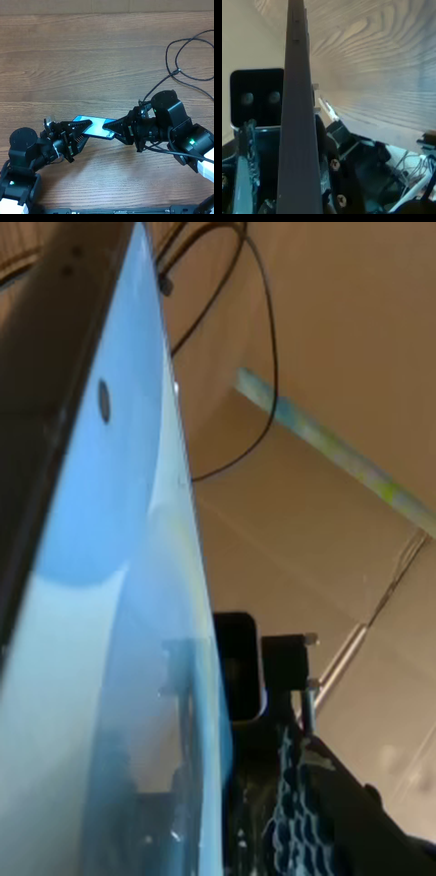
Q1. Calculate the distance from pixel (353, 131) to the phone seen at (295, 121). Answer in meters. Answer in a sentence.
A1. The actual distance between pixel (353, 131) and the phone seen at (295, 121) is close to 0.814 m.

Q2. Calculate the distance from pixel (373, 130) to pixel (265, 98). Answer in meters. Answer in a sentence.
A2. The actual distance between pixel (373, 130) and pixel (265, 98) is close to 0.538 m.

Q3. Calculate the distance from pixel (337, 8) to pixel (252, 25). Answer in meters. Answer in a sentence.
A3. The actual distance between pixel (337, 8) and pixel (252, 25) is close to 0.447 m.

